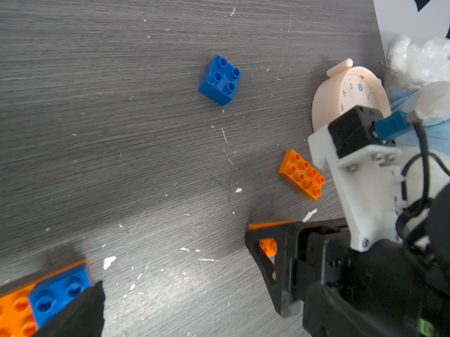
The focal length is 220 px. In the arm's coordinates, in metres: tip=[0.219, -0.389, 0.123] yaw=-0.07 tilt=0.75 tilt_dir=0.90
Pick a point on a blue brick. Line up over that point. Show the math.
Blue brick: at (221, 78)
Going straight down, the gripper lands at: (143, 254)
Offset right in the picture ≈ 0.063 m
Offset up in the picture ≈ 0.151 m
Picture right, in the arm's axes = (cos(yaw), sin(yaw)) = (cos(-0.07), sin(-0.07)) = (0.998, -0.070)
Picture up, in the arm's axes = (-sin(yaw), cos(yaw)) = (0.070, 0.998)
Move = offset right * picture right + offset up * picture up = 0.063 * (0.998, -0.070) + 0.151 * (0.070, 0.998) = (0.073, 0.146) m
Goal = tip + move = (0.219, -0.389) + (0.073, 0.146) = (0.292, -0.243) m
Distance to move = sqrt(0.073^2 + 0.146^2) = 0.163 m
Lined up before the move (within 0.02 m)? 0.163 >= 0.02, so no
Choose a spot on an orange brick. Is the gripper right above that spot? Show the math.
Orange brick: at (298, 172)
Going straight down, the gripper lands at: (143, 254)
Offset right in the picture ≈ 0.177 m
Offset up in the picture ≈ 0.075 m
Picture right, in the arm's axes = (cos(yaw), sin(yaw)) = (cos(-0.07), sin(-0.07)) = (0.998, -0.070)
Picture up, in the arm's axes = (-sin(yaw), cos(yaw)) = (0.070, 0.998)
Move = offset right * picture right + offset up * picture up = 0.177 * (0.998, -0.070) + 0.075 * (0.070, 0.998) = (0.182, 0.062) m
Goal = tip + move = (0.219, -0.389) + (0.182, 0.062) = (0.401, -0.327) m
Distance to move = sqrt(0.182^2 + 0.062^2) = 0.192 m
Lined up (within 0.02 m)? 0.192 >= 0.02, so no
